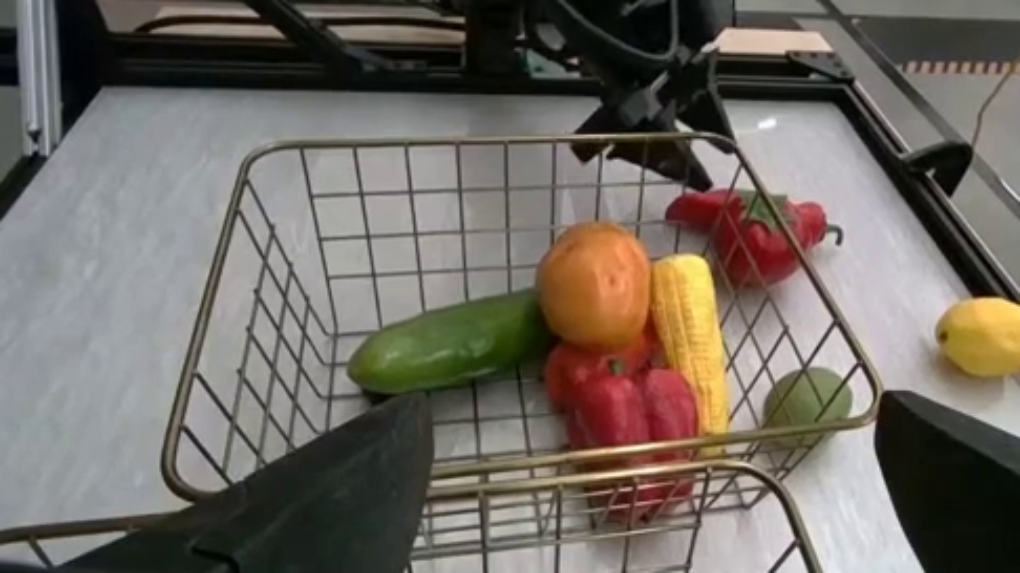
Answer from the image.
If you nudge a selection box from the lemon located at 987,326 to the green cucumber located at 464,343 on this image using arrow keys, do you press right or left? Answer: left
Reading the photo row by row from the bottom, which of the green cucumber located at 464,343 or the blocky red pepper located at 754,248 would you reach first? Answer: the green cucumber
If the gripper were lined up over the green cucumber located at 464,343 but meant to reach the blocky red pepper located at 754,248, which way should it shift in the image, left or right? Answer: right
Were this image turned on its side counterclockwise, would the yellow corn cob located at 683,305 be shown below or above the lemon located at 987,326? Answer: below
